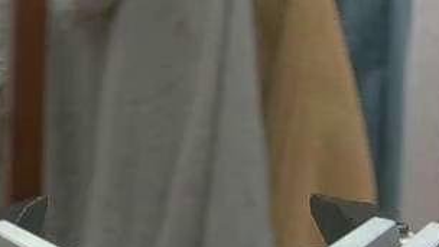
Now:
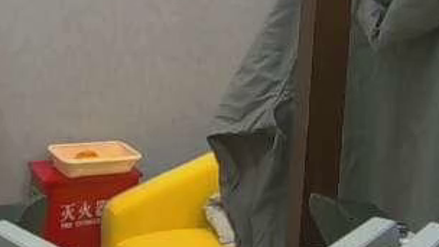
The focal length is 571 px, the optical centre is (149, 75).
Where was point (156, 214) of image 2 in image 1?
out of view
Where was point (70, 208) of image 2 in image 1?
out of view
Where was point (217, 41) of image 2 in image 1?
out of view
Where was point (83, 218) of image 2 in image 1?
out of view
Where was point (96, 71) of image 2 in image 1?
out of view
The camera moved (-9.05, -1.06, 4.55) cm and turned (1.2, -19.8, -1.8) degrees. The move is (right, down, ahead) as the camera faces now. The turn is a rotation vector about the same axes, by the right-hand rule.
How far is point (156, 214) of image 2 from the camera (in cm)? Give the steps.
Same point in image 1: out of view, so can't triangulate
Depth by eye ≈ 192.8 cm
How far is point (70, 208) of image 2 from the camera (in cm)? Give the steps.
Same point in image 1: out of view, so can't triangulate
Depth by eye ≈ 184.7 cm
